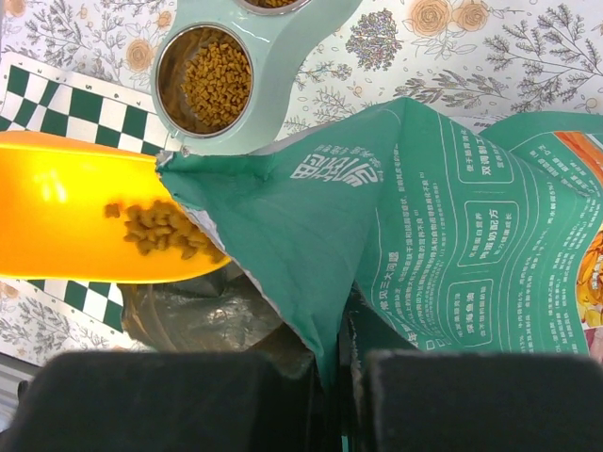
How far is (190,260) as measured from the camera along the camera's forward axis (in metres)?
0.175

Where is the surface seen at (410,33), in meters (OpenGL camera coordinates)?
(0.112, 0.198, -0.409)

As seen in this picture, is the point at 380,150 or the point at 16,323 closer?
the point at 380,150

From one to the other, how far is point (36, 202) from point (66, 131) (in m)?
0.451

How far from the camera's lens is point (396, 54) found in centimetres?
41.6

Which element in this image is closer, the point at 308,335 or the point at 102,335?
the point at 308,335

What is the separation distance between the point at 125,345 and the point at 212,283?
0.473 metres

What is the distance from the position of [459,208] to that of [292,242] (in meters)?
0.087

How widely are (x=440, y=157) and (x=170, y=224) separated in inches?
4.64

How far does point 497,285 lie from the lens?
6.82 inches

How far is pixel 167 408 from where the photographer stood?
3.2 centimetres

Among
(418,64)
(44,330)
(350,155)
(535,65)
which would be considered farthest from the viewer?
(44,330)

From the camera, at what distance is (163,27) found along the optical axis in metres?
0.520

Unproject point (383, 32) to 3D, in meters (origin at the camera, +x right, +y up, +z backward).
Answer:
(0.086, 0.202, -0.420)

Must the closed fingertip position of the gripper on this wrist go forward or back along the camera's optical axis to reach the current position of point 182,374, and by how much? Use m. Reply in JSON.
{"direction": "back", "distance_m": 0.115}

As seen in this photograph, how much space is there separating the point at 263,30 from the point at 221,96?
84 millimetres

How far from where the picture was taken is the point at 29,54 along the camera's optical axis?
1.988 feet

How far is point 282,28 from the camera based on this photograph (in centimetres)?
40.5

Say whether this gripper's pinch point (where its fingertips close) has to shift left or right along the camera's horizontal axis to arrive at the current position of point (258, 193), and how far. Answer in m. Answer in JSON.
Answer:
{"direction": "left", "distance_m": 0.026}

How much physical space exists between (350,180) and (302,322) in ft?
0.179

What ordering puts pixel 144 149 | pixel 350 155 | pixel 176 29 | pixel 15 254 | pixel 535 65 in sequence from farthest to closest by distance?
pixel 144 149, pixel 176 29, pixel 535 65, pixel 15 254, pixel 350 155

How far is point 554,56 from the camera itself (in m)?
0.361

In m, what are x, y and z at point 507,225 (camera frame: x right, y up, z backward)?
(0.091, 0.000, -0.172)

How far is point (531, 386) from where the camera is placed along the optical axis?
3.0cm

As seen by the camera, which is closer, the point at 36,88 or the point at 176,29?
the point at 176,29

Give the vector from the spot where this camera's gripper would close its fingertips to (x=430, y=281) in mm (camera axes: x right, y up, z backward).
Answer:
(39, -2, -13)

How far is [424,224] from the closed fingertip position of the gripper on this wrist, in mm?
42
